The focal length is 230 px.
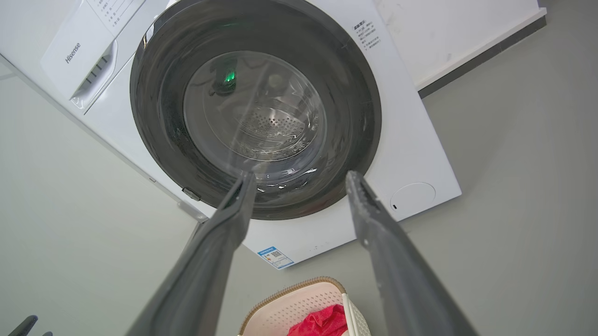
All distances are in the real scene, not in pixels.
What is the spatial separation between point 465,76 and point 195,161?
3.798 feet

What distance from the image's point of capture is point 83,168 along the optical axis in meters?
1.110

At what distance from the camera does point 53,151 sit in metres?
1.036

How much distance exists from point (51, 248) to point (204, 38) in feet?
3.811

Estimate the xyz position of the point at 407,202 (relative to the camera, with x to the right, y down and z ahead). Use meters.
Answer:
(0.305, 0.104, 0.626)

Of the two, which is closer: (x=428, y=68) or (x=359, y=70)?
(x=359, y=70)

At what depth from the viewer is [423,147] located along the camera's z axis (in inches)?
20.77

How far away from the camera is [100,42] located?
43.0 centimetres

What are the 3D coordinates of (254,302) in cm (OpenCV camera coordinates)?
(-15.2, 50.6, 83.2)

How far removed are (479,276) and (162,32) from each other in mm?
791

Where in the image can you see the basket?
[299, 298]

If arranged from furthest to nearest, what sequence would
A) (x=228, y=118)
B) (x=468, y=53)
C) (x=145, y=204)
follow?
(x=145, y=204) → (x=468, y=53) → (x=228, y=118)

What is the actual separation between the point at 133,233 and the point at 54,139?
591 mm

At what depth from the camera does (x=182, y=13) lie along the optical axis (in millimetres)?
362

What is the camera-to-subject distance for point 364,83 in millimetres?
391

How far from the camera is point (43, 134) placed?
1.026m

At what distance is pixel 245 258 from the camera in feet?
3.480

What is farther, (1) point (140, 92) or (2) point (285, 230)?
(2) point (285, 230)
